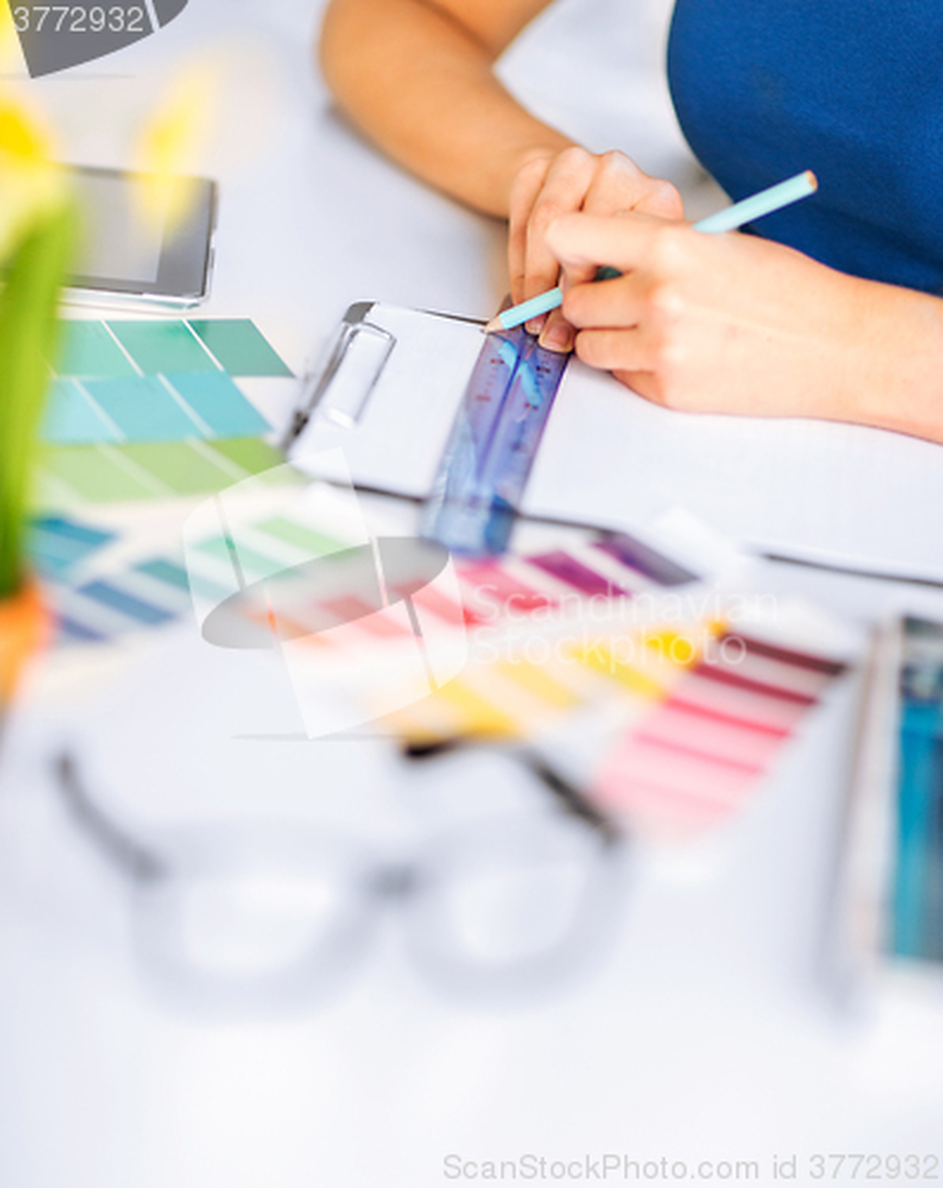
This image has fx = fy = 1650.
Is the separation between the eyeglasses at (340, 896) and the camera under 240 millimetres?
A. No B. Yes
A.
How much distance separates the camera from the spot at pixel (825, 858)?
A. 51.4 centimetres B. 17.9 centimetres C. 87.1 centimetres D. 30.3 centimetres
A.
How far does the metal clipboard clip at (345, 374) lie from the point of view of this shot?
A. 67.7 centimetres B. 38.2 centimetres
A.
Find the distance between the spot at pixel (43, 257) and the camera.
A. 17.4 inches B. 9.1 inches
A.
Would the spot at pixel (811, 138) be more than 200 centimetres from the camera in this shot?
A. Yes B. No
B.
